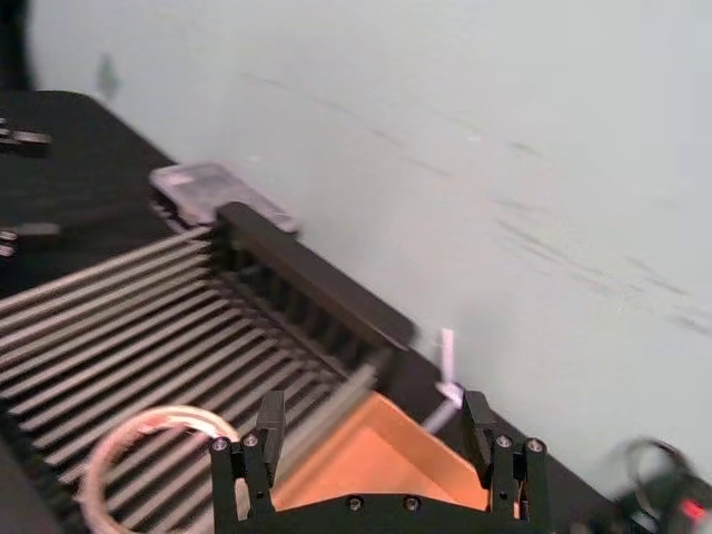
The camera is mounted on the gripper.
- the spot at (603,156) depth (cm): 28.1
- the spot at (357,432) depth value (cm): 34.4
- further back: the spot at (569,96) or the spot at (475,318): spot at (475,318)
